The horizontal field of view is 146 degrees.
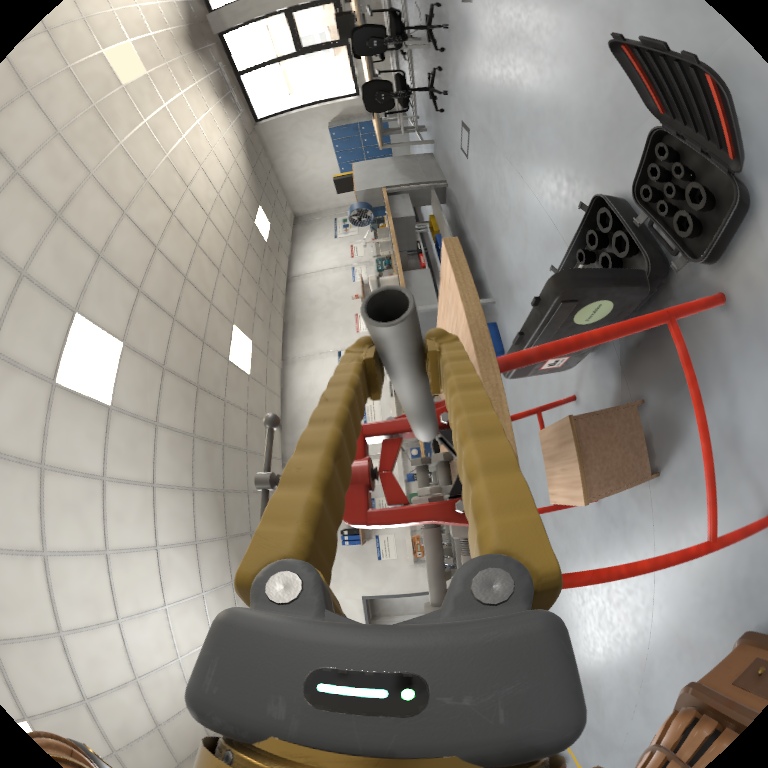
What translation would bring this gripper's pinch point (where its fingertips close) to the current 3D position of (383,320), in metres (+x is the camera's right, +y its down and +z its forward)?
(-0.016, -0.025, -0.025)

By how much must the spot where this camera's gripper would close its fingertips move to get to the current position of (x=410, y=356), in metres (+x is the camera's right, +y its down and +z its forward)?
(0.002, 0.001, -0.030)

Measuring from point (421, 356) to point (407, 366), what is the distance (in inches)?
0.51

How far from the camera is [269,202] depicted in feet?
18.49

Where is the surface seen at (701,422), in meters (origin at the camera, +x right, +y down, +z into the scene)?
(0.699, 0.085, 0.394)

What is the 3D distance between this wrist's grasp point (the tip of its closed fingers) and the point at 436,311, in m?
2.66

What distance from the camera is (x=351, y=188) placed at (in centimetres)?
387.0

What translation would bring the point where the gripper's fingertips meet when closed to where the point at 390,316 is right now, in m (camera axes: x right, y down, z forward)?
(-0.011, -0.028, -0.025)

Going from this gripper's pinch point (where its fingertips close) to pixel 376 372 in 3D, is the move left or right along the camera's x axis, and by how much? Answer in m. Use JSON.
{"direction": "left", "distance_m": 0.020}

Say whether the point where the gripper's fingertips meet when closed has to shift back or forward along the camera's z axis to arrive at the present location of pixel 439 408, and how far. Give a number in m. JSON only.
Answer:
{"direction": "forward", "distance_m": 0.227}

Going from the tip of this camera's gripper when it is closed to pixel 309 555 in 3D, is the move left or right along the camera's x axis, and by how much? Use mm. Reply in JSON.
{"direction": "left", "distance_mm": 36}

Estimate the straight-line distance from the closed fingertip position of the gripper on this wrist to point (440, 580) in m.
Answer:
0.47

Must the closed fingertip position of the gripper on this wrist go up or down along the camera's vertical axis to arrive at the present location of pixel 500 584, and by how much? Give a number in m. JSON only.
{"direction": "down", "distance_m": 0.060}

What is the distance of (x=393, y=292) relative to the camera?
186 millimetres

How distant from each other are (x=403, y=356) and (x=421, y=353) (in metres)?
0.02

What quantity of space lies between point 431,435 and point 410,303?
230 millimetres

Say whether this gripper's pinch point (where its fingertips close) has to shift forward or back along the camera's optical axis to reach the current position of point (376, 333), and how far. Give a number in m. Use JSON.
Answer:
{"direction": "back", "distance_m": 0.053}

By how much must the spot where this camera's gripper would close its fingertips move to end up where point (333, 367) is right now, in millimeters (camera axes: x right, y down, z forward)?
(-972, -294, 5421)

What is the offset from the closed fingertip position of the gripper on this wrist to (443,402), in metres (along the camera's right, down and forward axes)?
(0.085, 0.050, 0.269)

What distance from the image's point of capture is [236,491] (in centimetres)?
352.2
